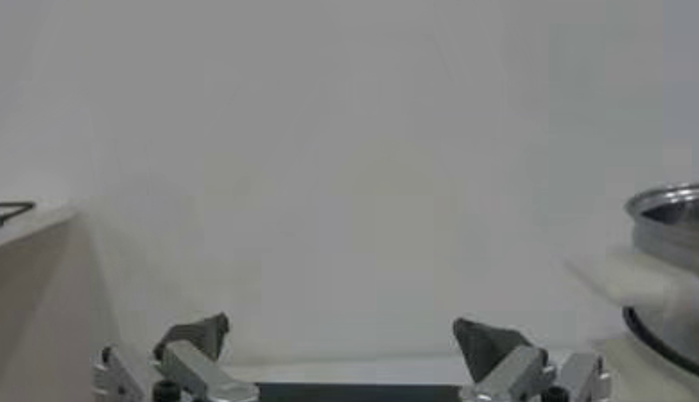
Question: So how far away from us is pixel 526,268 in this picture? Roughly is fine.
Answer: 69cm

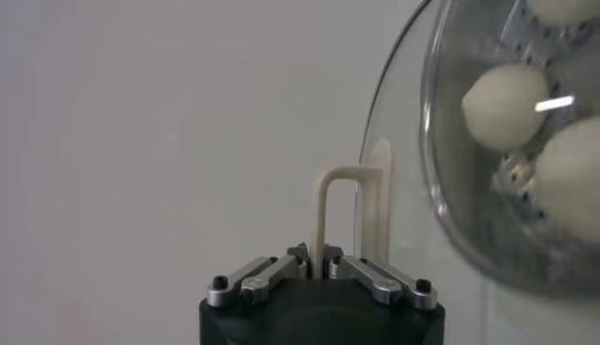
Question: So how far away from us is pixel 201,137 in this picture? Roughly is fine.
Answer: 53cm

